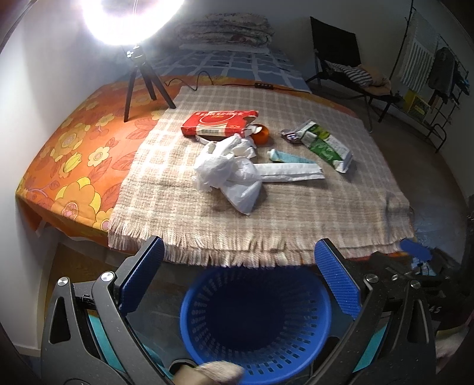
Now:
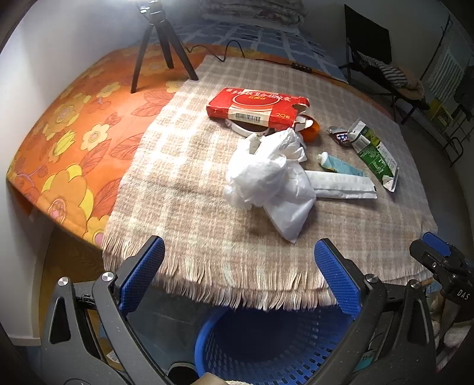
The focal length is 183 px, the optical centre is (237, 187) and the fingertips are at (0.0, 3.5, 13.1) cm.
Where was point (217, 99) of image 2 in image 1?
[188, 121]
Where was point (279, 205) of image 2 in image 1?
[231, 186]
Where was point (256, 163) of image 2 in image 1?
[210, 158]
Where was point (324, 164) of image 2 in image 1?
[272, 158]
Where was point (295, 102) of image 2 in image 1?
[246, 115]
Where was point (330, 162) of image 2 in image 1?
[277, 155]
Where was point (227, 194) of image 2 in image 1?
[194, 181]
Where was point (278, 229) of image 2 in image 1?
[233, 204]
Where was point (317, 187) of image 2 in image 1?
[265, 174]
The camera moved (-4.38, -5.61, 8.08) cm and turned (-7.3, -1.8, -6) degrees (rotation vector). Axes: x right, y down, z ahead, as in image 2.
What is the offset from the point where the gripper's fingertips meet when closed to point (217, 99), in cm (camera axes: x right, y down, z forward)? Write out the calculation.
In image 1: (188, 121)
Lens distortion: too large to triangulate
Depth by eye ≈ 26.7 cm
Right of the camera ≈ -3.1 cm
Down from the camera ≈ -13.9 cm
From the fingertips = (right, down, depth) − fingertips = (-3.1, -13.9, 26.7) − (0.0, 3.5, 13.1) = (-3.1, -17.4, 13.6) cm
Between the fingers? no
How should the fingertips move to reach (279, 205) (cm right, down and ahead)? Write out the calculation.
In image 1: (231, 186)
Lens distortion: small
Without the rotation = (231, 186) rotated by (7.3, 1.8, 6) degrees = (238, 162)
Shift in y = 162 − 205 = -43 px
Pixels from centre = 162 − 187 = -25 px
Depth = (focal length × move down − pixels from centre × move ahead) ÷ shift = (183 × (-5.61) − (-25) × 8.08) ÷ (-43) = (-1026.63 − (-202)) ÷ (-43) = -824.63 ÷ (-43) = 19.2 cm
Right of the camera = (x − centre x) × depth ÷ focal length = (279 − 237) × 19.2 ÷ 183 = 4.4 cm
Down from the camera = (y − centre y) × depth ÷ focal length = (205 − 187) × 19.2 ÷ 183 = 1.9 cm
From the fingertips = (right, down, depth) − fingertips = (4.4, 1.9, 19.2) − (0.0, 3.5, 13.1) = (4.4, -1.6, 6.1) cm
Between the fingers? no
